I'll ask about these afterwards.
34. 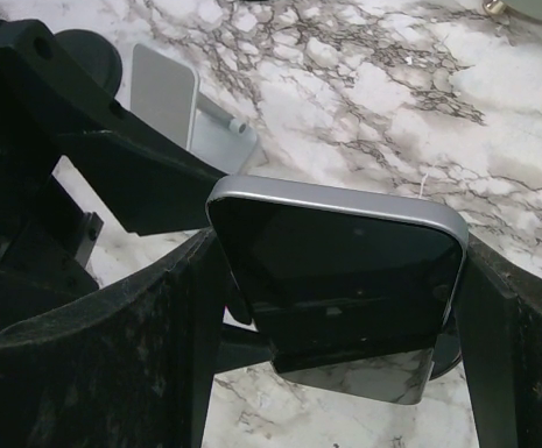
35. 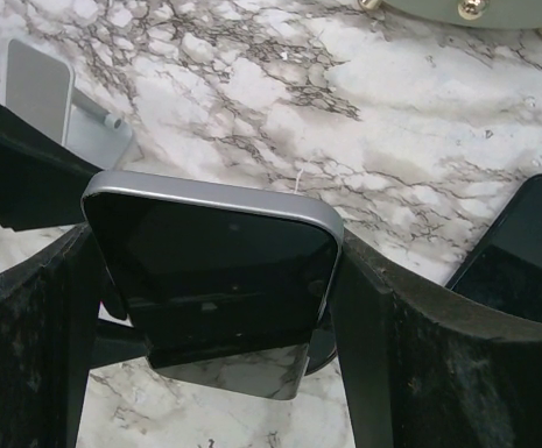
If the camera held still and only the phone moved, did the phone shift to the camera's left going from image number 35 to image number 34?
no

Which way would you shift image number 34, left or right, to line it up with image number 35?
left

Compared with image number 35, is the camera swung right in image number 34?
no

